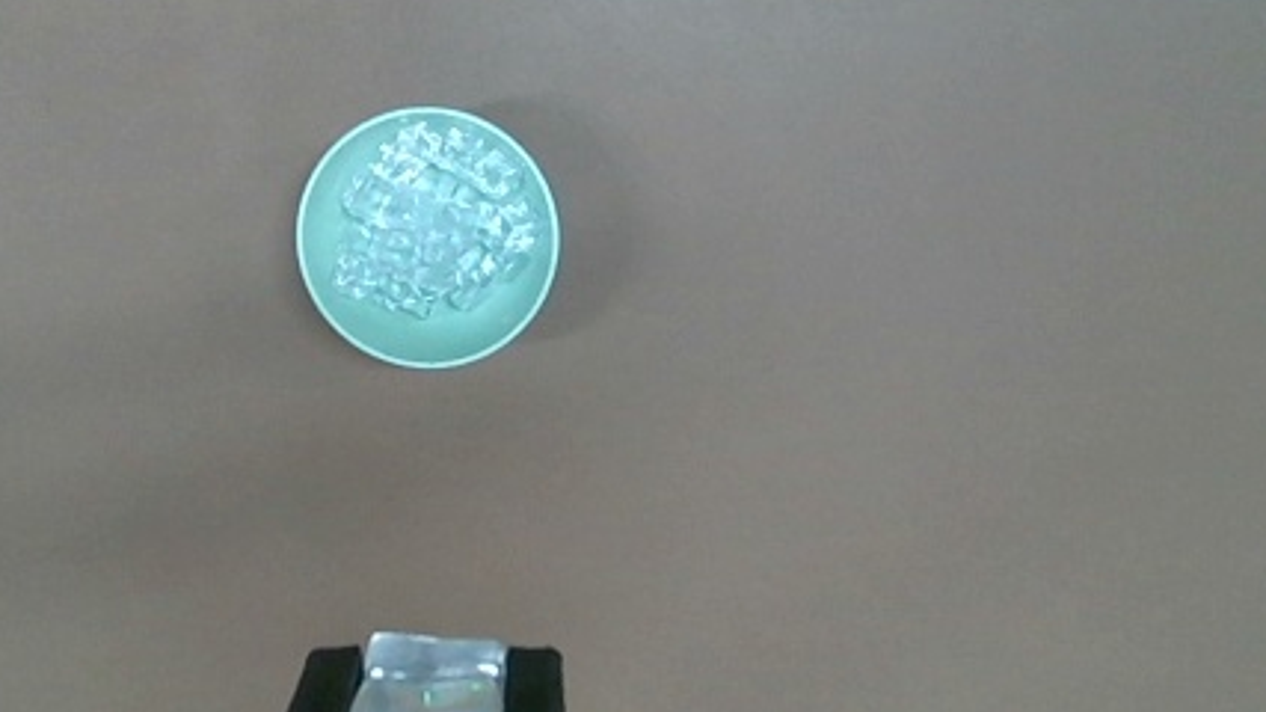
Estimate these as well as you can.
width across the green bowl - 5.4 inches.
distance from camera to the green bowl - 24.1 inches.
